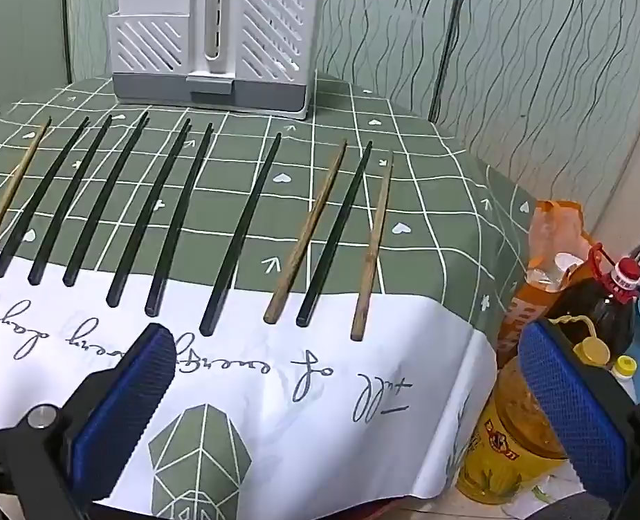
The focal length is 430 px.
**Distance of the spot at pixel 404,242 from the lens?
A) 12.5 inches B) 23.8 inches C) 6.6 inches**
A

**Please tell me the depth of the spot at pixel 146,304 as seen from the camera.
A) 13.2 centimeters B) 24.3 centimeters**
B

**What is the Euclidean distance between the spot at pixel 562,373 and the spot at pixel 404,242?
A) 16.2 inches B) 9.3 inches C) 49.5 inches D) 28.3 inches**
B

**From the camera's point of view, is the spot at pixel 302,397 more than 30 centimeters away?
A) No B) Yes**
A

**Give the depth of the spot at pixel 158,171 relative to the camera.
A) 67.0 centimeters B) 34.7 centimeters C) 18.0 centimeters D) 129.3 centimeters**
B

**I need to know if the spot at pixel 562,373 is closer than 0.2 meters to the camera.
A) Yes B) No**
A

